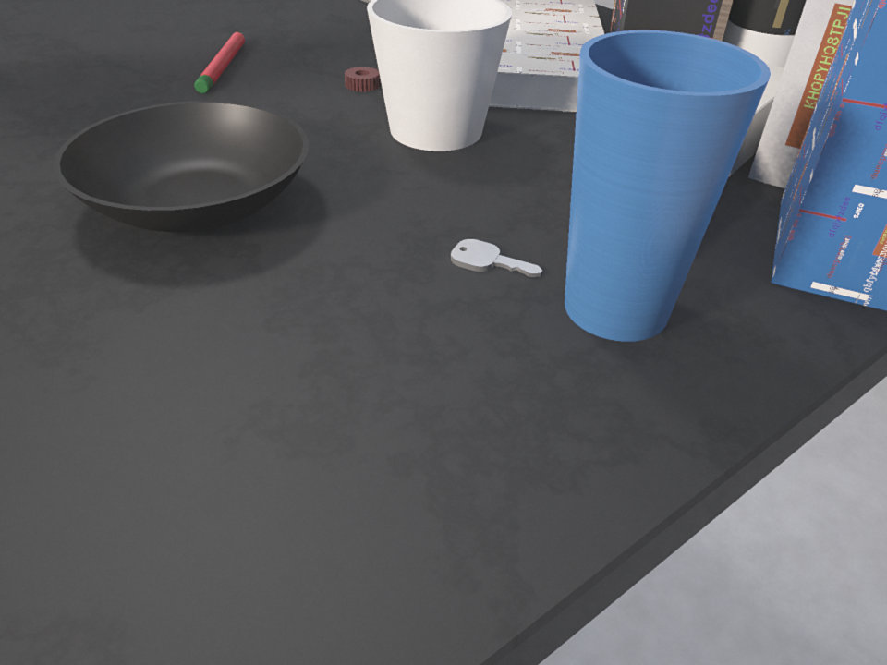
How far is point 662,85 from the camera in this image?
29.8 centimetres

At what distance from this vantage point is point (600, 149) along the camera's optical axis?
266 millimetres

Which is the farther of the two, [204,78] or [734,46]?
[204,78]

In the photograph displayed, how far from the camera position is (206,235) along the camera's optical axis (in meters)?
0.371

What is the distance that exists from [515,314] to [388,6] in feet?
0.771

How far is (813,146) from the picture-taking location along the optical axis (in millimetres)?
345

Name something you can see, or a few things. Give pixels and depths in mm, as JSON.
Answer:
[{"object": "key", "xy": [488, 259], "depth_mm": 358}]

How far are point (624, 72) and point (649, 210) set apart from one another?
6.4cm

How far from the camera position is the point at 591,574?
0.229 m

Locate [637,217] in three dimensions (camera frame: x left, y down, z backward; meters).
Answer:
(-0.072, -0.043, -0.274)

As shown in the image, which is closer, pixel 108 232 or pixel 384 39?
pixel 108 232

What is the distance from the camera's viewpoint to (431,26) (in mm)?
469

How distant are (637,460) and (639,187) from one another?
9.9cm

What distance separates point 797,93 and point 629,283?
7.58 inches

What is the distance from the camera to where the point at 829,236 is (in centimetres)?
33.1

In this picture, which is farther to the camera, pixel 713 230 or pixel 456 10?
pixel 456 10

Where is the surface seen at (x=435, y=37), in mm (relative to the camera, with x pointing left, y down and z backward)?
(4, -160, -399)

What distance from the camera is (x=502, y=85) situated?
1.649 ft
